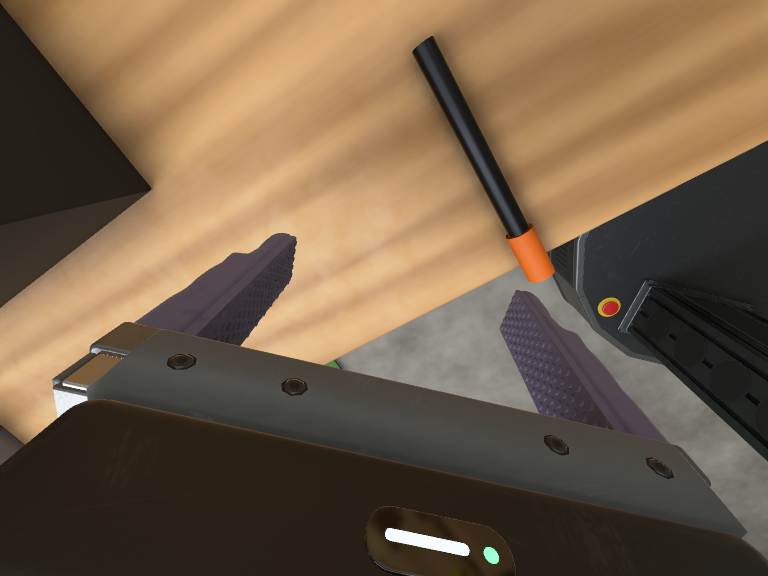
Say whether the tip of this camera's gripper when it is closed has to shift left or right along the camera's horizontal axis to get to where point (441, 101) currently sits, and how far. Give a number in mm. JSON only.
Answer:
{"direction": "right", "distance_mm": 28}

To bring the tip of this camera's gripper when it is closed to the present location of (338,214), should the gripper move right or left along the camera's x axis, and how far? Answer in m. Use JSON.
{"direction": "left", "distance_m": 0.044}

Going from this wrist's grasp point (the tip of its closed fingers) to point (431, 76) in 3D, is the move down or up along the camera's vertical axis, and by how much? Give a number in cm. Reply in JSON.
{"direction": "up", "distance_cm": 13.1}

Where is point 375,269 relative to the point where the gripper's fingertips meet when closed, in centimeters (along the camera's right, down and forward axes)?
(-1.6, -1.3, 11.4)

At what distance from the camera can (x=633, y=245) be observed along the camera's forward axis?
0.763 m

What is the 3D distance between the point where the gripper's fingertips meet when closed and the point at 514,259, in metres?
0.140

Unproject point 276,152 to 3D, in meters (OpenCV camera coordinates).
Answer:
(-0.079, -0.099, 0.269)

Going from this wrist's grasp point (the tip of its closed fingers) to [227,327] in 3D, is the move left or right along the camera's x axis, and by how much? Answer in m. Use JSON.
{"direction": "left", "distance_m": 0.057}

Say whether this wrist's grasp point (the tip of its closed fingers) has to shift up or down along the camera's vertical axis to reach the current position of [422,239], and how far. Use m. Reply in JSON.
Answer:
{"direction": "up", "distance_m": 0.036}

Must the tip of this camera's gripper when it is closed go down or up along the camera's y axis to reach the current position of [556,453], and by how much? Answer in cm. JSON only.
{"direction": "down", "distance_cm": 3.2}

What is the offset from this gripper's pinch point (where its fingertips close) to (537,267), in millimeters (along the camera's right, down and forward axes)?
(104, -13, 85)

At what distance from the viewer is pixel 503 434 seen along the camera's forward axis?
2.71 inches

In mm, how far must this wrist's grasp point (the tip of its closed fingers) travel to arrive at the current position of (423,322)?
977

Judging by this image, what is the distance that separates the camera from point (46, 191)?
20.8cm

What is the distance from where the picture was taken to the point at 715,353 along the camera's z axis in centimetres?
60.3

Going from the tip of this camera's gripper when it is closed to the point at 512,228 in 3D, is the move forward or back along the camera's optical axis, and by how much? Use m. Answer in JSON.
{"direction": "forward", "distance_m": 0.079}

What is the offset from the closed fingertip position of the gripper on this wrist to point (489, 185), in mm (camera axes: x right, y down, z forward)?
(64, -69, 69)

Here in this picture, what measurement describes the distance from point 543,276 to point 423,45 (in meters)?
0.175

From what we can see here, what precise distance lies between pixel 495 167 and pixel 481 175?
1.0 centimetres
